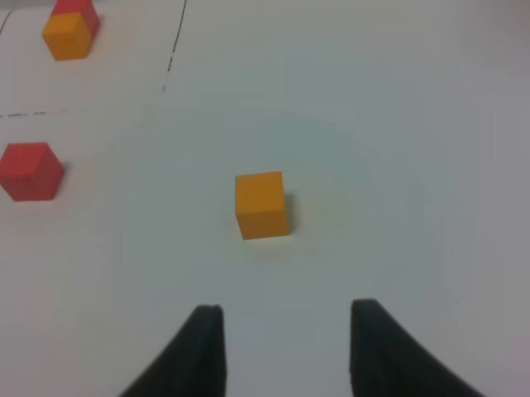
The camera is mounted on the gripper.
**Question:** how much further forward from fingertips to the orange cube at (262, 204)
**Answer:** Approx. 26.1 centimeters

